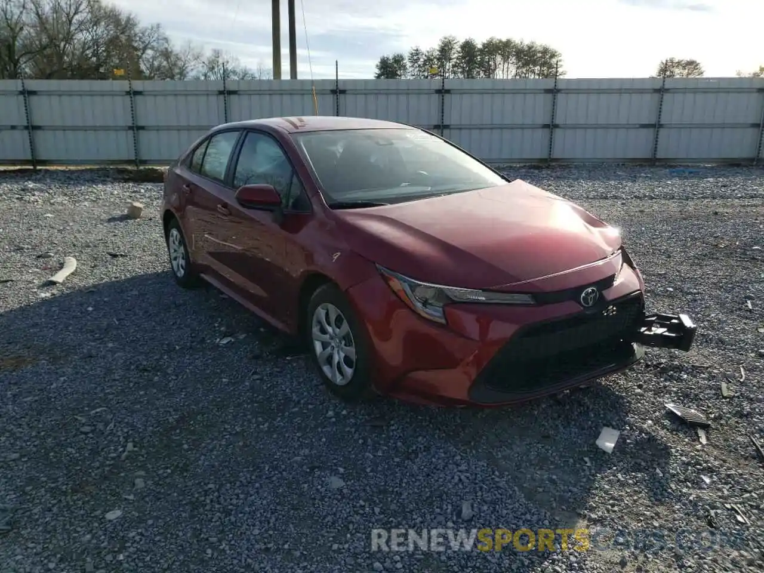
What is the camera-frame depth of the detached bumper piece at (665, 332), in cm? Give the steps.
Opposite edges: (637, 329), (695, 336)
True size across the line of sight ≈ 32.7 cm
Size in pixels = √((695 − 637)² + (336 − 329)²) = 58 px
Focal length ≈ 620 px
Distance from the camera = focal length × true size ÷ size in pixels = 620 × 32.7 ÷ 58 = 349.6 cm
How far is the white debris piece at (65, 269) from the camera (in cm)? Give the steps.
Opposite edges: (74, 258), (53, 284)
True size across the line of sight ≈ 36.2 cm
Size in pixels = √((74 − 53)² + (284 − 258)²) = 33 px
Distance from the camera = focal length × true size ÷ size in pixels = 620 × 36.2 ÷ 33 = 680.1 cm
